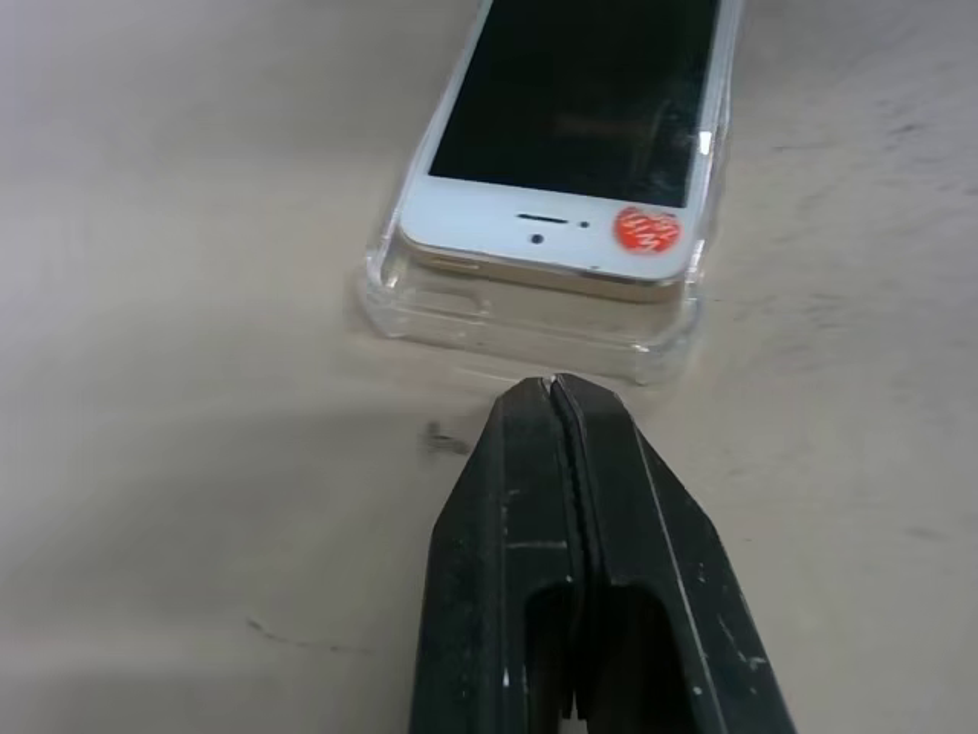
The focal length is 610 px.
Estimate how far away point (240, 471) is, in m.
0.101
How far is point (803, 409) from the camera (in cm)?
9.5
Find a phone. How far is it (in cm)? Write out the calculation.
Location: (561, 172)
Edges: (436, 114), (713, 153)
Span in pixels = √((713 - 436)² + (153 - 114)²) = 280 px
Physical span ≈ 5.6 cm
Depth = focal length × physical span / span in pixels = 610 × 5.6 / 280 = 12.2 cm
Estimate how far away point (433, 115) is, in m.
0.126
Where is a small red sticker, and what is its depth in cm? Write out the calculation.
Location: (644, 233)
Edges: (614, 225), (677, 238)
Span in pixels = √((677 - 614)² + (238 - 225)²) = 64 px
Physical span ≈ 1.1 cm
Depth = focal length × physical span / span in pixels = 610 × 1.1 / 64 = 10.5 cm
